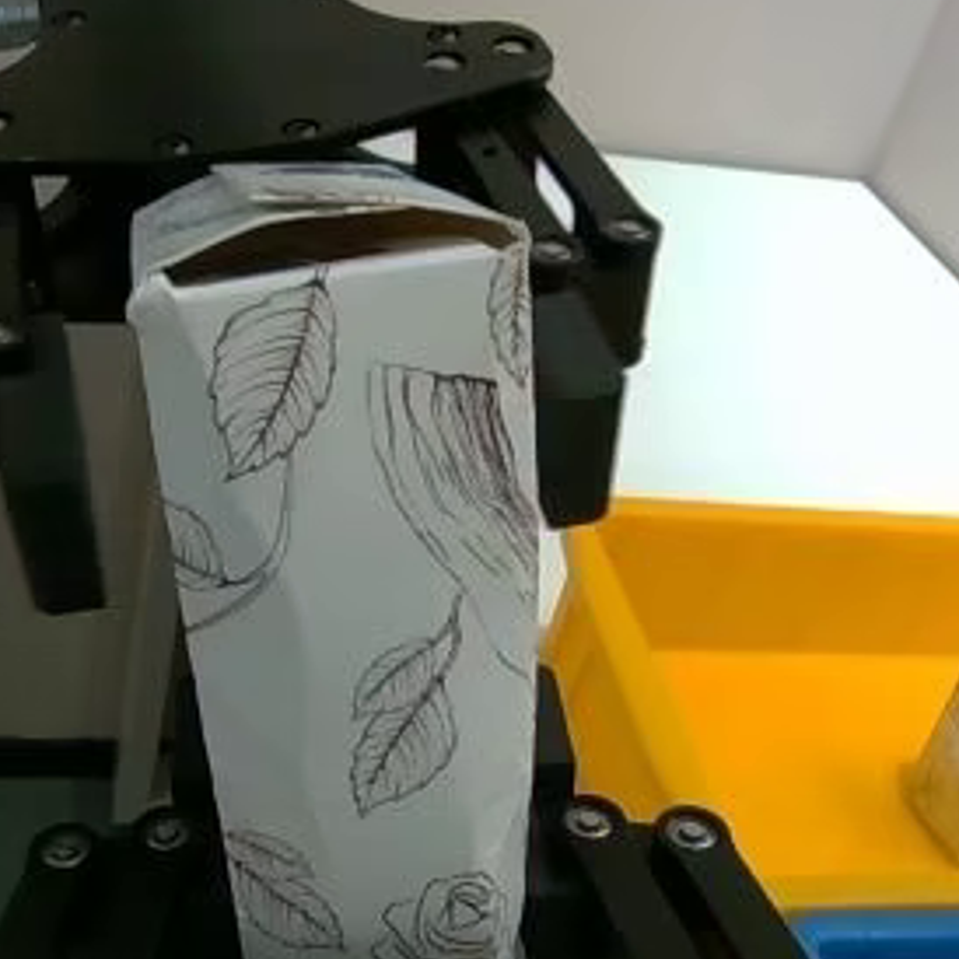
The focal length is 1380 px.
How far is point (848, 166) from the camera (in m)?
1.01
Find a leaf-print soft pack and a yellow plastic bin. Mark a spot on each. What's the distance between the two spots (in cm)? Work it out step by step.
Leaf-print soft pack: pixel (334, 376), depth ≈ 12.2 cm
Yellow plastic bin: pixel (754, 663), depth ≈ 55.1 cm
Difference in the image plane ≈ 18.2 cm
Depth difference = 55.1 − 12.2 = 42.9 cm
Distance = √(difference in the image plane² + depth difference²) = √(18.2² + 42.9²) = 46.6 cm
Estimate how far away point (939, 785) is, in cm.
48.9
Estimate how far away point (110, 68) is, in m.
0.18
